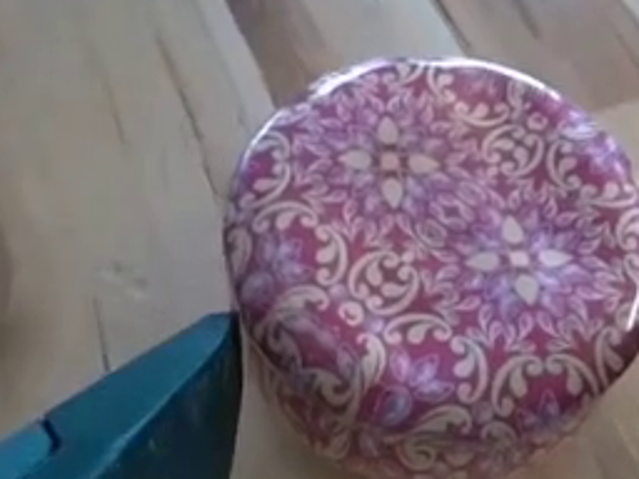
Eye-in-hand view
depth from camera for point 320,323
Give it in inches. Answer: around 4.0 inches
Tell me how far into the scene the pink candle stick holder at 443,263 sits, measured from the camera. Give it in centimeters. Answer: around 10.7 centimeters
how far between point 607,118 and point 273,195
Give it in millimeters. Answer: around 92 millimeters
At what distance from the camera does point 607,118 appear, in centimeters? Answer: around 16.9 centimeters
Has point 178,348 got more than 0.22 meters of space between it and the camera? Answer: no
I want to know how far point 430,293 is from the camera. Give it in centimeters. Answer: around 10.5 centimeters
